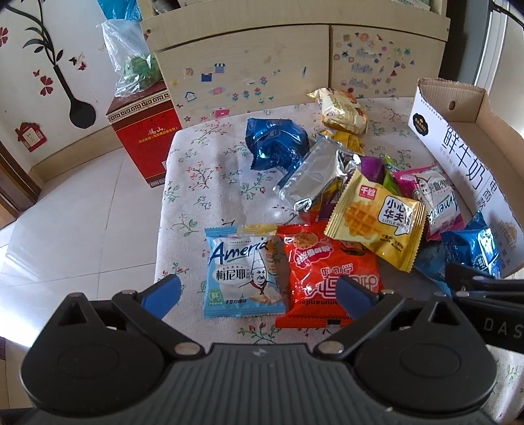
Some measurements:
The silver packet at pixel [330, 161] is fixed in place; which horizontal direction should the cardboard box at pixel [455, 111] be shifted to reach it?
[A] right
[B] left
[B] left
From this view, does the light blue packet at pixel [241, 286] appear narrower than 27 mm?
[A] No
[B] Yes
[A] No
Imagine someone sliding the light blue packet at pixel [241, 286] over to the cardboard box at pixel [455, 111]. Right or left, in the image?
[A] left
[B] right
[B] right
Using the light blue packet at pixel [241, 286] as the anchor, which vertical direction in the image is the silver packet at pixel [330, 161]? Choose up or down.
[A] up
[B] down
[A] up
